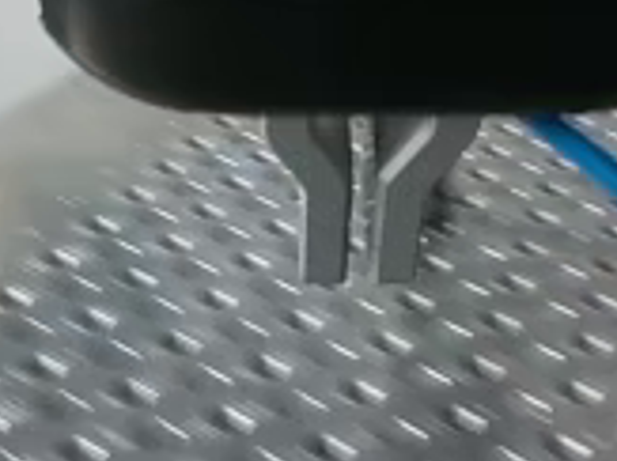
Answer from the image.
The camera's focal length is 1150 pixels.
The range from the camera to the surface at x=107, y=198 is 30 cm.
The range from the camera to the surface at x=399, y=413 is 22 cm.
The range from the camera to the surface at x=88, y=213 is 29 cm.
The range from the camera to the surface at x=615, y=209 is 32 cm.
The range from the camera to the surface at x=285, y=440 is 21 cm.
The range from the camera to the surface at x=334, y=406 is 22 cm.
